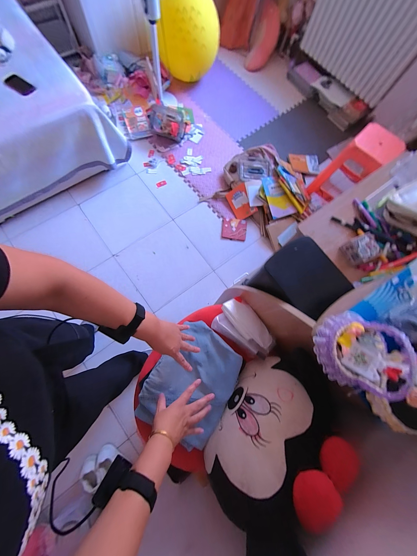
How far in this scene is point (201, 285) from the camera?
1458 mm

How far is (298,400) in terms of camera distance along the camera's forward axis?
1.560 ft

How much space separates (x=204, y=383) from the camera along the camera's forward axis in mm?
580

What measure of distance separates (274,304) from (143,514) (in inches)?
19.34

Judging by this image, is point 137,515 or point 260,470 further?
point 260,470

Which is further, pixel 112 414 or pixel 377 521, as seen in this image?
pixel 112 414

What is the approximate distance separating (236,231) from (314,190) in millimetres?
733

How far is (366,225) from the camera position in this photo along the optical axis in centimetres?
71.8

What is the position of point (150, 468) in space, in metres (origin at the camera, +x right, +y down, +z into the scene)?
(-0.105, 0.347, 0.349)

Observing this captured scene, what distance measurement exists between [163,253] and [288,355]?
114.4 cm

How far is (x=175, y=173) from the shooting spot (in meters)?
1.734

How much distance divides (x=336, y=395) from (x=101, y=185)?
205.1 centimetres

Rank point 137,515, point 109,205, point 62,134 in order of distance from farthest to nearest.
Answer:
point 109,205
point 62,134
point 137,515

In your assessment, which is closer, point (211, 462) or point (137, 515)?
point (137, 515)

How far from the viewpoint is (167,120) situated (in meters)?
1.723

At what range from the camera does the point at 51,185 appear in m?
1.468

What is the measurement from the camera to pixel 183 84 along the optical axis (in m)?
2.041

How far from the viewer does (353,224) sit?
726mm

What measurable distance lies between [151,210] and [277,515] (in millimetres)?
1790

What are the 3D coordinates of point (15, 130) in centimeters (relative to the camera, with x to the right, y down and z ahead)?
(-120.0, -91.4, 123.8)

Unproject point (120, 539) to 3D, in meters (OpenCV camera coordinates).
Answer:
(-0.122, 0.364, 0.262)

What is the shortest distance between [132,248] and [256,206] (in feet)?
3.318

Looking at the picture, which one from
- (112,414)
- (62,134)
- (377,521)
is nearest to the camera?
(377,521)
